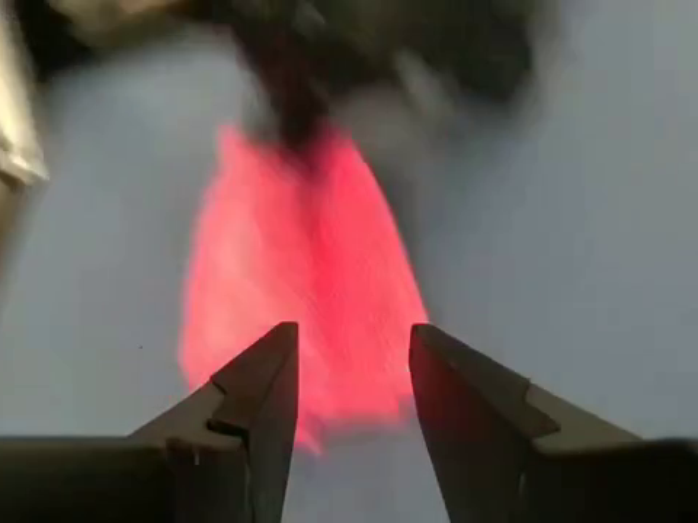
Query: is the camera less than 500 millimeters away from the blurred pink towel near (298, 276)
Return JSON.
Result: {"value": true}
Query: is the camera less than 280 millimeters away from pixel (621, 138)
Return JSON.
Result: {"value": true}
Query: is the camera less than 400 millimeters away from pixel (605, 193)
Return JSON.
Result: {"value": true}
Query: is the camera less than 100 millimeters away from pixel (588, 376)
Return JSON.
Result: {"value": false}
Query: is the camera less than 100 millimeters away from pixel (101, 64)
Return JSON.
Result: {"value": false}
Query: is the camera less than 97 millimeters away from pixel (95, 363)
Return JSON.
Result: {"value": false}
